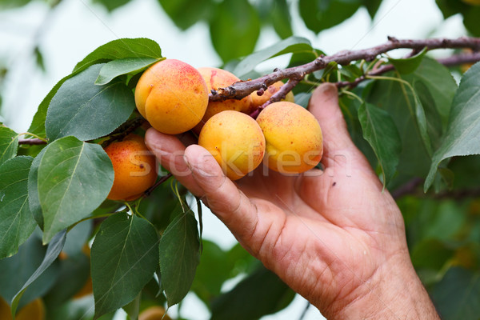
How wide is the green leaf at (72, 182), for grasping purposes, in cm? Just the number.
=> 4.2
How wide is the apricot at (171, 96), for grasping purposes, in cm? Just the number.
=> 4.5
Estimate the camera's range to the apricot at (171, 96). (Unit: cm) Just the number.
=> 43.6
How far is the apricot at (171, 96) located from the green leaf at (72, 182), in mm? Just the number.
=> 82
